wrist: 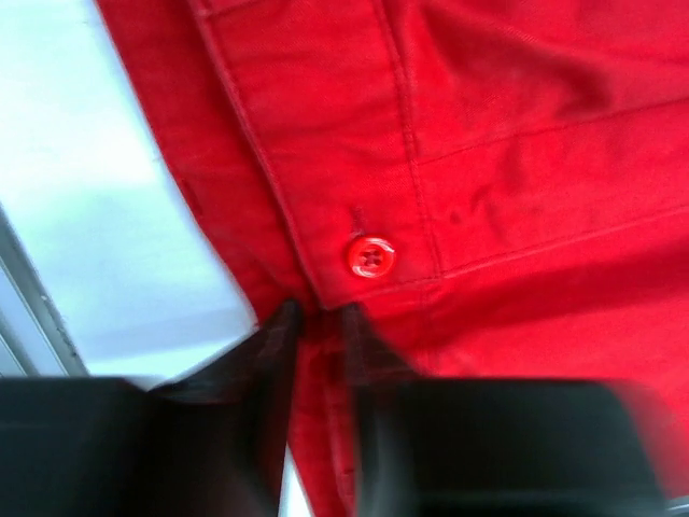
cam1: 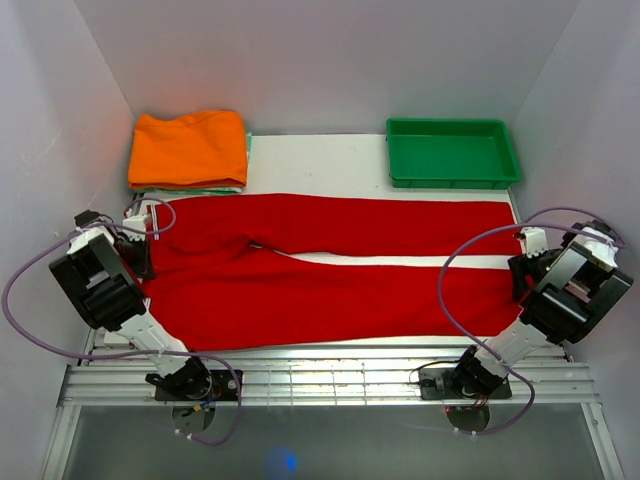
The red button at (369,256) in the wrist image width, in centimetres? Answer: Around 1.5 cm across.
